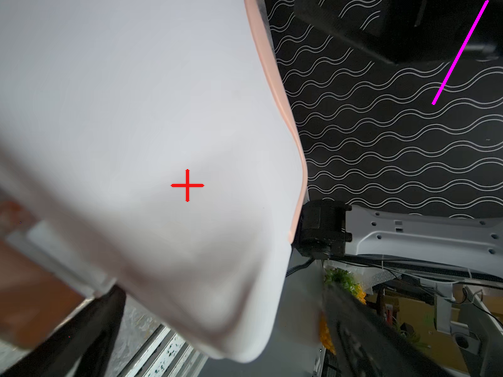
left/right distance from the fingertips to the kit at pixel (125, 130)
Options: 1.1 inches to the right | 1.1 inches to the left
1.1 inches to the left
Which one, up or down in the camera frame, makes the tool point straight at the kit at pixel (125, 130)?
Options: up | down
up
